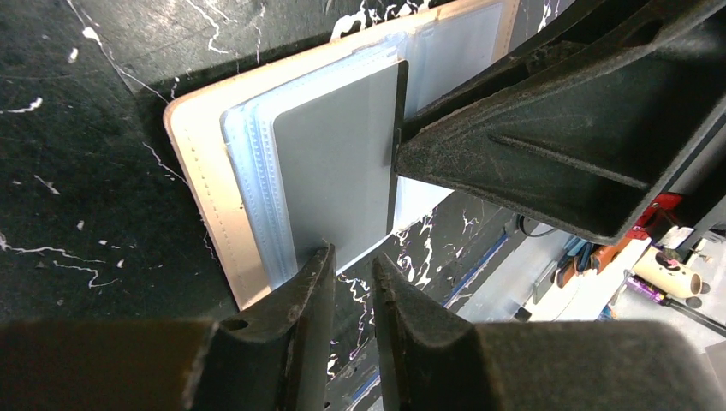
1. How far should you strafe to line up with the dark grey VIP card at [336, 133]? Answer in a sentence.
The side-to-side move that centers the gripper on the dark grey VIP card is 0.4 centimetres left.
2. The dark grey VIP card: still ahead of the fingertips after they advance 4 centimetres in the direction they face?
no
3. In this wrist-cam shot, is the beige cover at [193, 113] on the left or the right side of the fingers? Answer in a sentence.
Horizontally, the beige cover at [193, 113] is offset from the gripper to the left.
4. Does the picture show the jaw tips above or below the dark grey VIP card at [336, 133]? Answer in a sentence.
The jaw tips appear below the dark grey VIP card at [336, 133] in the picture.
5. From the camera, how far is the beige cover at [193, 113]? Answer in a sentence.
From where the picture was taken, the beige cover at [193, 113] is about 9.1 centimetres away.
